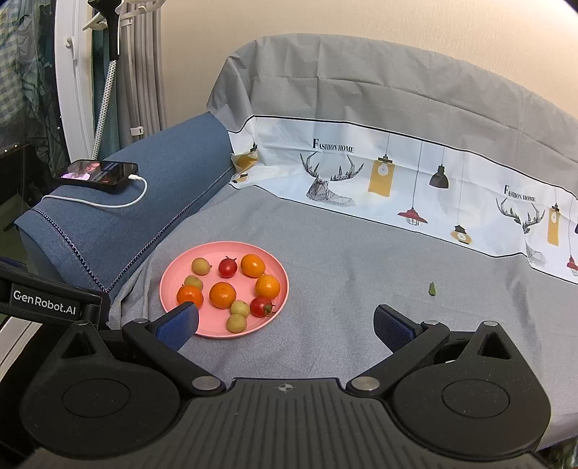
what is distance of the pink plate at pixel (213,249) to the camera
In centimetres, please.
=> 47cm
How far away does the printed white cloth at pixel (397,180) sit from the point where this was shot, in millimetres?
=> 688mm
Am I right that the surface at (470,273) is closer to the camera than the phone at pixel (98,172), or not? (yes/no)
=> No
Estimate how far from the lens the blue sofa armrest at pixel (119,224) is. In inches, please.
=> 14in
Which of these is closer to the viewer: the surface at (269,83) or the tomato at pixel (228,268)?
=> The tomato at pixel (228,268)
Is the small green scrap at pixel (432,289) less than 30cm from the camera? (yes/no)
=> No
